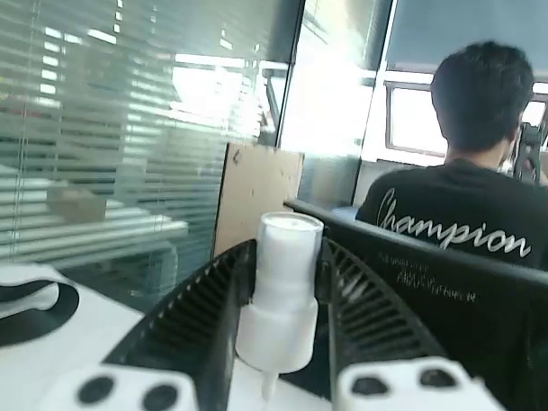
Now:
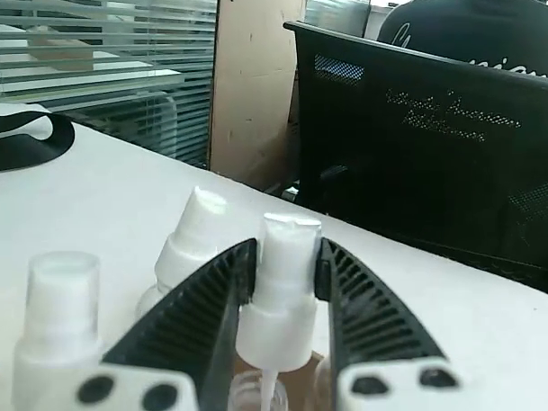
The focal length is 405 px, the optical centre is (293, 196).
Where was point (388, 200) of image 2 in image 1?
hidden
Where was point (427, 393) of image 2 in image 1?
on the gripper
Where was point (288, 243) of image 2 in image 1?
moved
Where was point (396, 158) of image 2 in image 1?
hidden
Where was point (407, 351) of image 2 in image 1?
on the gripper
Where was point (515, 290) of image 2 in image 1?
out of view
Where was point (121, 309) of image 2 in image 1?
out of view
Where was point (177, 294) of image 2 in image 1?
on the gripper
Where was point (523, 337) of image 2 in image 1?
out of view
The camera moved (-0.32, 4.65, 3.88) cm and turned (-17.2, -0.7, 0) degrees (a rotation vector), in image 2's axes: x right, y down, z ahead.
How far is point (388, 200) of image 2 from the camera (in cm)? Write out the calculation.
Same point in image 1: hidden, so can't triangulate
Depth by eye ≈ 65.0 cm
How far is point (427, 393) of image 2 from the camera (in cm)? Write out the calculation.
Same point in image 1: it moves with the camera, so can't triangulate
Depth by eye ≈ 7.1 cm
